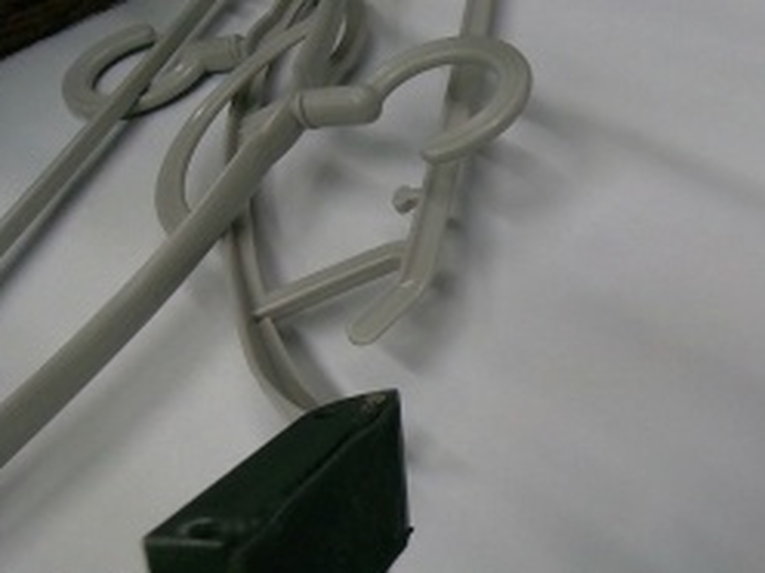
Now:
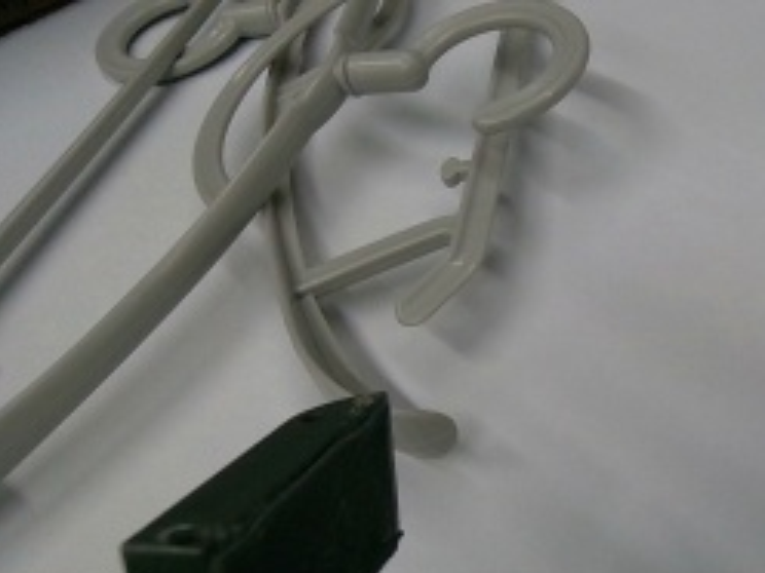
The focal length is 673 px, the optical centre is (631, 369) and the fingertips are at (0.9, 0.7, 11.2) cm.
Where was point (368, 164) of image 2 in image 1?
[325, 192]
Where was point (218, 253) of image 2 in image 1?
[180, 279]
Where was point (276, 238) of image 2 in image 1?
[235, 265]
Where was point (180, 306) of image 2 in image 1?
[142, 331]
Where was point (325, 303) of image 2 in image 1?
[282, 325]
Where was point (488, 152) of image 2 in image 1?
[438, 180]
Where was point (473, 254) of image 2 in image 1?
[422, 276]
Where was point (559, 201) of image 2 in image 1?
[506, 225]
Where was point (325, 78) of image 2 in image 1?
[282, 112]
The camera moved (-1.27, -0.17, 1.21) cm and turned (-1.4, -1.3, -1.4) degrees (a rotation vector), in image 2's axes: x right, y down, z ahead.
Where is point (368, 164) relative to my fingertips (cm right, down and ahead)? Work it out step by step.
Match in image 1: (325, 192)
Lens distortion: small
Corrected for the turn = (325, 192) rotated by (1.4, 1.3, 1.4) degrees = (346, 169)
Parallax in x = 346 - 368 = -22 px
Pixels from centre = 346 - 631 = -285 px
Depth = (focal length * move right - pixels from centre * move ahead) / parallax = (673 * (-1.27) - (-285) * 1.21) / (-22) = (-854.71 - (-344.85)) / (-22) = -509.86 / (-22) = 23.2 cm
Right of the camera = (x - centre x) * depth / focal length = (368 - 631) * 23.2 / 673 = -9.1 cm
Down from the camera = (y - centre y) * depth / focal length = (164 - 369) * 23.2 / 673 = -7.1 cm
From the fingertips = (right, down, depth) - fingertips = (-9.1, -7.1, 23.2) - (0.9, 0.7, 11.2) = (-10.0, -7.8, 12.0) cm
Between the fingers? no
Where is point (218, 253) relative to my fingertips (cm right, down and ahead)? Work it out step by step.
Match in image 1: (180, 279)
Lens distortion: small, but there's too little parallax to triangulate reliably
Depth: about 19.4 cm
Right of the camera = (x - centre x) * depth / focal length = (218 - 631) * 19.4 / 673 = -11.9 cm
Down from the camera = (y - centre y) * depth / focal length = (253 - 369) * 19.4 / 673 = -3.3 cm
From the fingertips = (right, down, depth) - fingertips = (-11.9, -3.3, 19.4) - (0.9, 0.7, 11.2) = (-12.8, -4.0, 8.2) cm
Between the fingers? no
